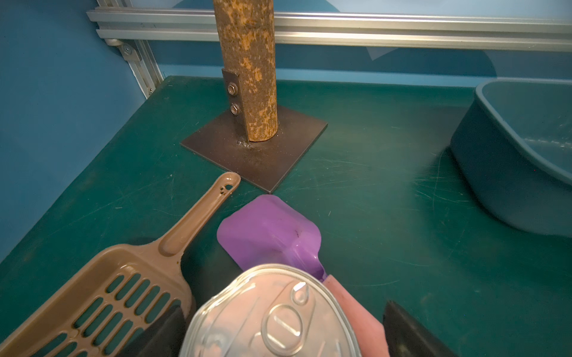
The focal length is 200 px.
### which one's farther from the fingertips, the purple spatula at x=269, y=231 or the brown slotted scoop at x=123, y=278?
brown slotted scoop

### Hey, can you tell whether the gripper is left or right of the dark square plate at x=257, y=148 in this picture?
right

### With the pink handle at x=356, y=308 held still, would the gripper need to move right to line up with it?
Yep.

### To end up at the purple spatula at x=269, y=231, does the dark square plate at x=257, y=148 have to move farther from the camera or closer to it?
closer

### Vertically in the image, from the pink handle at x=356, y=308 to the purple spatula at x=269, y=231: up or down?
up

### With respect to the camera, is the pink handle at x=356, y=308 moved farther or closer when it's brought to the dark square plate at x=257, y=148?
farther

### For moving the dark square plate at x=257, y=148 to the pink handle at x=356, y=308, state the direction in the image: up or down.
down

